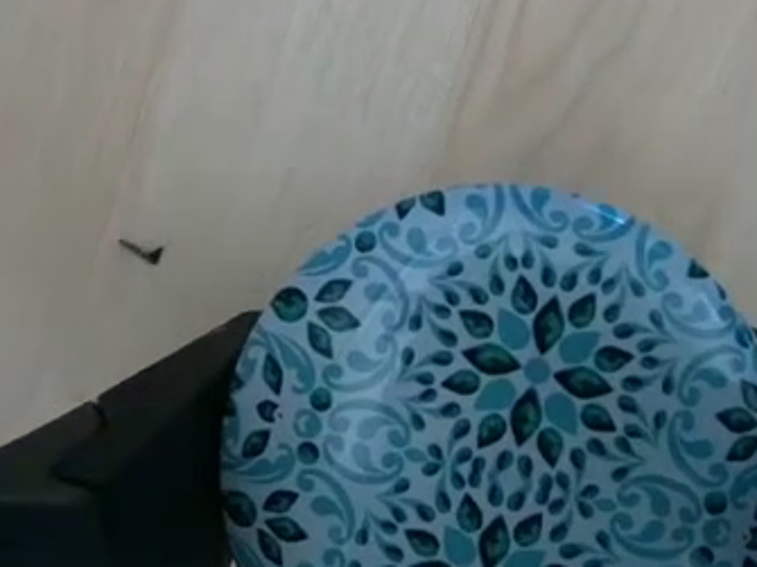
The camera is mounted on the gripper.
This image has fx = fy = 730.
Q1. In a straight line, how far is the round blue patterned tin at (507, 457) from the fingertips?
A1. about 3.2 cm

